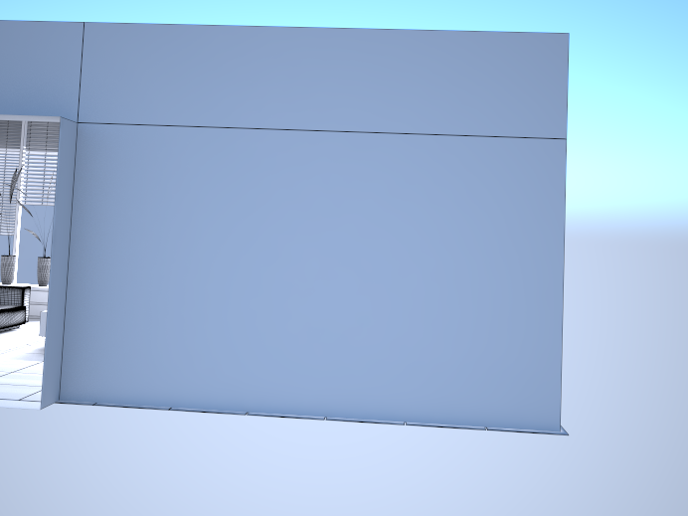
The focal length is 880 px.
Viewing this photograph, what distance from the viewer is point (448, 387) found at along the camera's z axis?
22.5 feet

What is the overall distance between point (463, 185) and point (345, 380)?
5.79 feet

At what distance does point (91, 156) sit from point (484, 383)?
3.58 meters

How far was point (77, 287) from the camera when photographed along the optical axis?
7034 mm

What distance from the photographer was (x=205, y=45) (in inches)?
273

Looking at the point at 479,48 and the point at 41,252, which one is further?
the point at 41,252

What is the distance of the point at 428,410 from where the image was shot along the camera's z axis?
6.87 m

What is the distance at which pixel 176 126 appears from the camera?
22.8 ft

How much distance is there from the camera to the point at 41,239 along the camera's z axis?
82.5 feet

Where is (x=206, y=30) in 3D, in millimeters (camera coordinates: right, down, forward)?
(-1113, -1834, 6921)

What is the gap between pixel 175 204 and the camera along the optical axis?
697cm

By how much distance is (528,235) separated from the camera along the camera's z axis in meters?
6.80

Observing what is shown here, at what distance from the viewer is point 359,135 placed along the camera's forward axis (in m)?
6.86

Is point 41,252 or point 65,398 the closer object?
point 65,398

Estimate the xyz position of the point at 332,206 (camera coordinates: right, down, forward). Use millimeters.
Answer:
(-90, -405, 6885)

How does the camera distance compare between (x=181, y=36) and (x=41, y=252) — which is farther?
(x=41, y=252)

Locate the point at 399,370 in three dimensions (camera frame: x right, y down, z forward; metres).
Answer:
(0.42, 0.86, 6.88)

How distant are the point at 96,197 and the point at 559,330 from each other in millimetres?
3776

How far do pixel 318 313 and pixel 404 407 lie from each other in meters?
0.96

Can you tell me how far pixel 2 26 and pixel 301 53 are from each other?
2.51m

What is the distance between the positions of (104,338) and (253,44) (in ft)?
8.62
